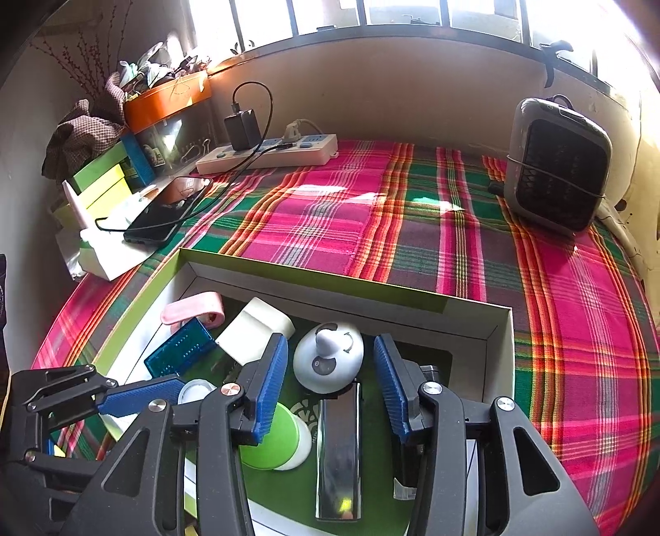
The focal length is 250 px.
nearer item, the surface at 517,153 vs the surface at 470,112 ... surface at 517,153
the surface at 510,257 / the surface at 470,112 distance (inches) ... 11.5
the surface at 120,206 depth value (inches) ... 10.4
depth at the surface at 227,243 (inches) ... 9.4
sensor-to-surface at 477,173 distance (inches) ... 11.3
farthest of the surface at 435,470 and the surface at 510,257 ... surface at 510,257
